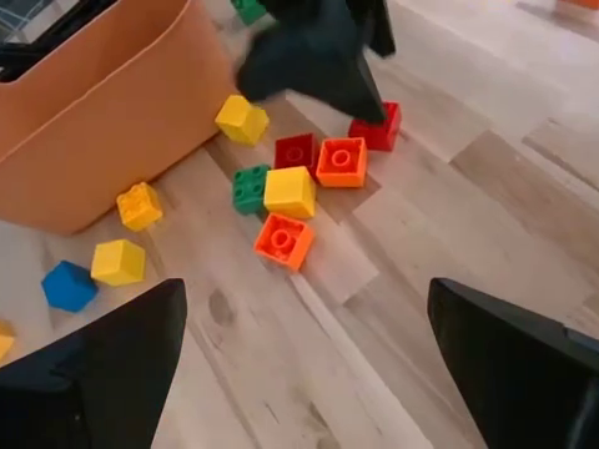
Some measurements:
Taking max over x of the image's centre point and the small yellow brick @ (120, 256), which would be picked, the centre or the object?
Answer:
the centre
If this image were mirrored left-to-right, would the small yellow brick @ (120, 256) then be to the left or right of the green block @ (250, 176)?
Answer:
right
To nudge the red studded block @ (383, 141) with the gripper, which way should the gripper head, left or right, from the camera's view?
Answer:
right
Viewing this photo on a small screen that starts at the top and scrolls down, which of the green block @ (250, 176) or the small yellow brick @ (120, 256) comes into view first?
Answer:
the green block
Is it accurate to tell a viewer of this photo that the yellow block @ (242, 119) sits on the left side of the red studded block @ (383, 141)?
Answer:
yes
